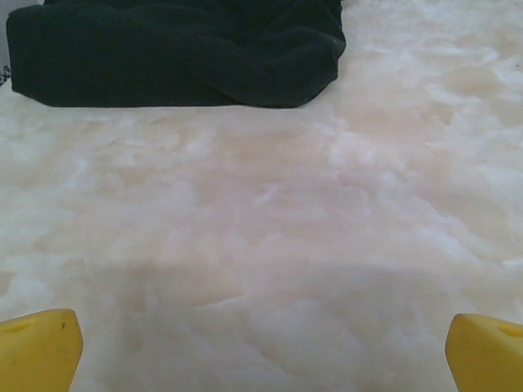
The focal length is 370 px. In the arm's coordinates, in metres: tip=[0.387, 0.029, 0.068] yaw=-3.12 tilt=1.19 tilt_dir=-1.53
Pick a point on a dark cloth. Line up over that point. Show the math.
Dark cloth: at (119, 37)
Where the gripper would land: (270, 389)
Offset right in the image ≈ -0.089 m
Offset up in the image ≈ 0.188 m
Image right, in the arm's axes = (cos(yaw), sin(yaw)) = (cos(-3.12), sin(-3.12)) = (-1.000, -0.022)
Image up, in the arm's axes = (-sin(yaw), cos(yaw)) = (0.022, -1.000)
Move = offset right × image right + offset up × image up = -0.089 × (-1.000, -0.022) + 0.188 × (0.022, -1.000) = (0.093, -0.186) m
Goal = tip + move = (0.387, 0.029) + (0.093, -0.186) = (0.480, -0.157) m
Length of the move = √(0.093² + (-0.186)²) = 0.208 m
Lined up already (within 0.02 m)? 0.208 ≥ 0.02, so no
